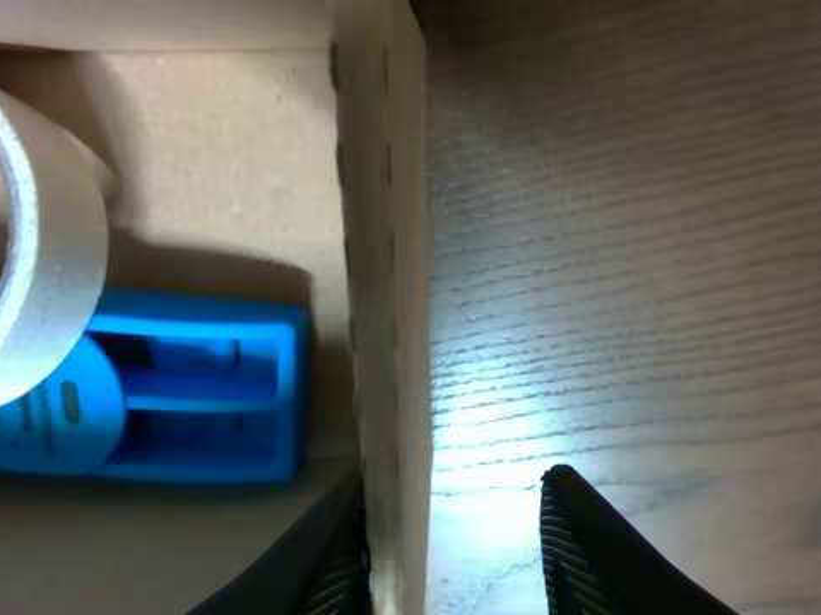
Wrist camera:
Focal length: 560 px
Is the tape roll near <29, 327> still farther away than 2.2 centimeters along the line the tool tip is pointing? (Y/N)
Y
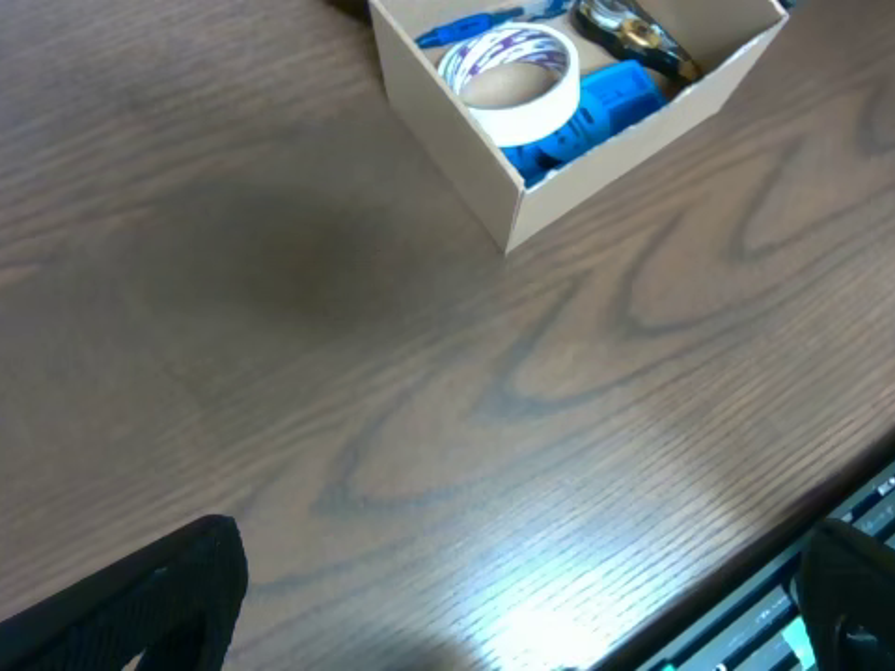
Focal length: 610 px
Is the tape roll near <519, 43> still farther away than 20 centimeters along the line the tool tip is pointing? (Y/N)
Y
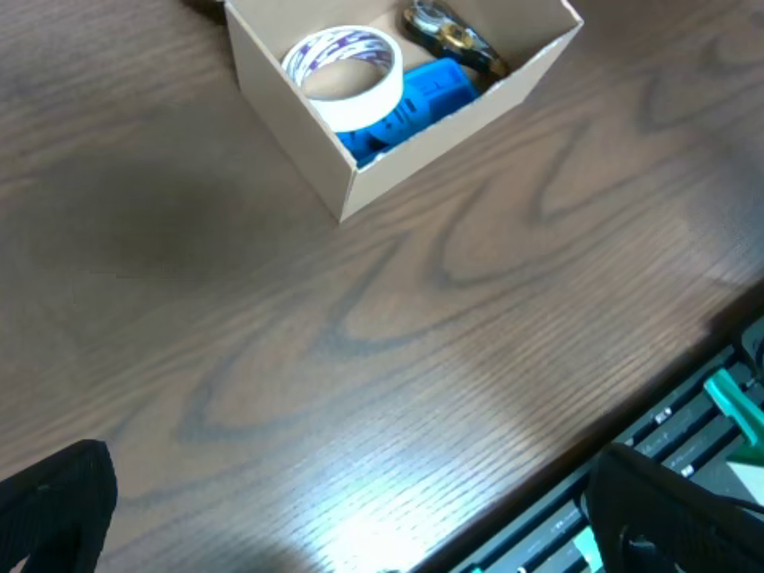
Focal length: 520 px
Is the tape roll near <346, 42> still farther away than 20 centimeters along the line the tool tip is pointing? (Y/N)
Y
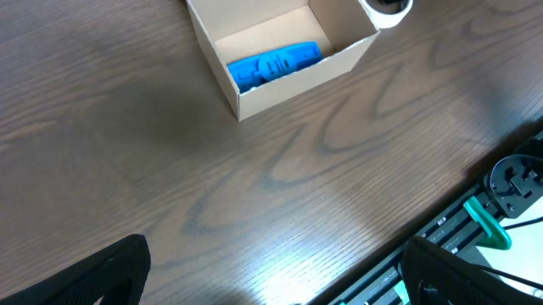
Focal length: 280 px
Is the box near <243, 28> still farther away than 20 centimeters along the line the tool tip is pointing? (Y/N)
Y
